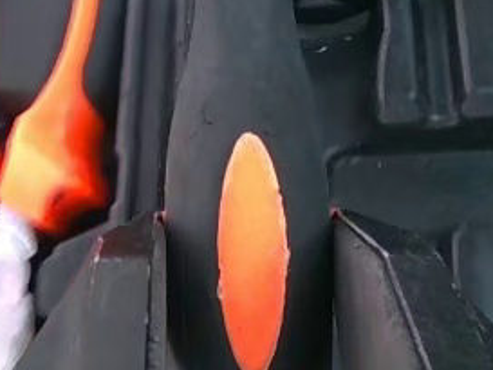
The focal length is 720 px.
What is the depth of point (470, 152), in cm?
13.7
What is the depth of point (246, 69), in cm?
9.1
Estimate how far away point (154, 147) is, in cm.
13.1
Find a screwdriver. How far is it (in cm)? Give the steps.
Position in the image: (244, 215)
Opposite edges: (166, 190), (325, 187)
Size in pixels = sqrt((325 - 166)**2 + (190 - 187)**2) = 159 px
Physical size ~ 2.0 cm
Distance = focal length * physical size / size in pixels = 720 * 2.0 / 159 = 9.1 cm
